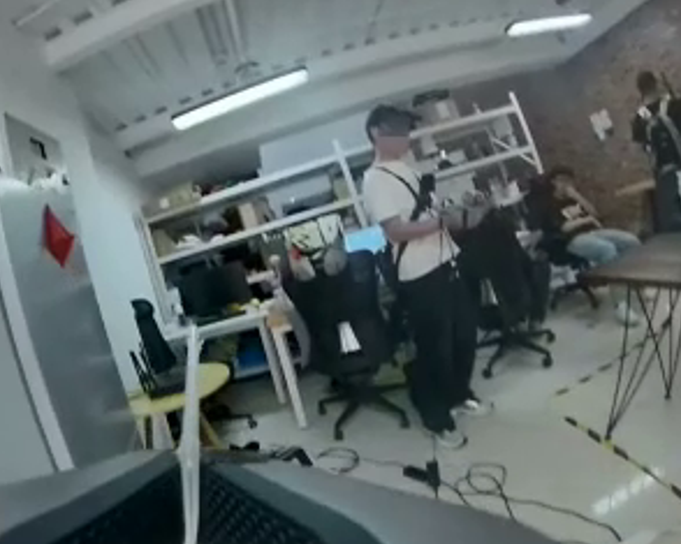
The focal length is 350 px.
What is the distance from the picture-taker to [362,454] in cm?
175.6

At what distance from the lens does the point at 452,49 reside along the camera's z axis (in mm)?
3690

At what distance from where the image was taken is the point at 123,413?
0.920m

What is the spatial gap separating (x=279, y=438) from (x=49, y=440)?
166.5cm

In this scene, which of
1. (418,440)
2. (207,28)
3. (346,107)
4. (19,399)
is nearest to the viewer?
(19,399)

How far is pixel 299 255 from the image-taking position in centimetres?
175.3

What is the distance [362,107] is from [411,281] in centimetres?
271.0

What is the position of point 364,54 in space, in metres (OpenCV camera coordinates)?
(0.352, -2.050, 3.217)

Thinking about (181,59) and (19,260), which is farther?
(181,59)

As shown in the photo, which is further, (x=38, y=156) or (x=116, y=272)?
(x=116, y=272)

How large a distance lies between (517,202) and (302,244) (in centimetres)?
250.4

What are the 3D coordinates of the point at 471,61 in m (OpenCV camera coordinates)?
(1.568, -2.236, 3.745)

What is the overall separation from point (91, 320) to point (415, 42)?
3.749 m

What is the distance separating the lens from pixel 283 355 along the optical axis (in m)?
2.116

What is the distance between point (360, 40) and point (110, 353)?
11.176ft

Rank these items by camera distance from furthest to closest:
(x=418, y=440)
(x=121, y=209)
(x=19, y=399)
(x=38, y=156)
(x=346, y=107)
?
(x=346, y=107) → (x=121, y=209) → (x=418, y=440) → (x=38, y=156) → (x=19, y=399)

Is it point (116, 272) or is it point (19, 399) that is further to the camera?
point (116, 272)

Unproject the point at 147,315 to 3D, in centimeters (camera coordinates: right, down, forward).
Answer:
(-132.5, 31.9, 218.7)

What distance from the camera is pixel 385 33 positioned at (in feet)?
10.285

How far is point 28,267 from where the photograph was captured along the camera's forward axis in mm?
567

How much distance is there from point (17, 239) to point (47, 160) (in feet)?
3.651

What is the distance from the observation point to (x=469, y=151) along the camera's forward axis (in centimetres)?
368.6

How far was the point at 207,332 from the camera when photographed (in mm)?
2494
